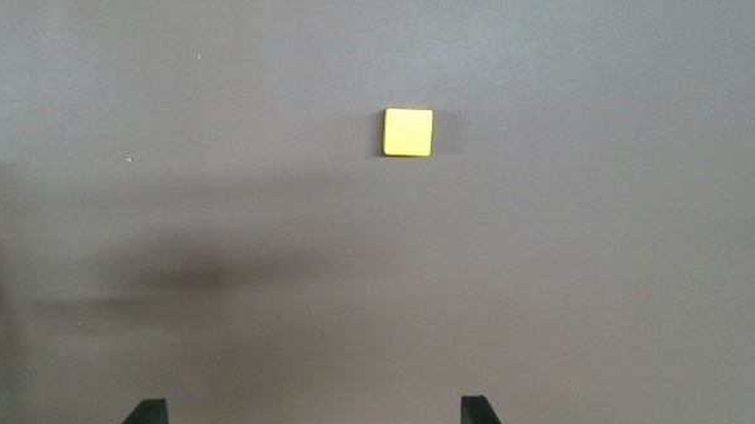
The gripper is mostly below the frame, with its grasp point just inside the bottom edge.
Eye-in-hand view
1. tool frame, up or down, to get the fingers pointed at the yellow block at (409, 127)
Up
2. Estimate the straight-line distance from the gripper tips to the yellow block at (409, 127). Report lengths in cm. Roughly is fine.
Approximately 43 cm
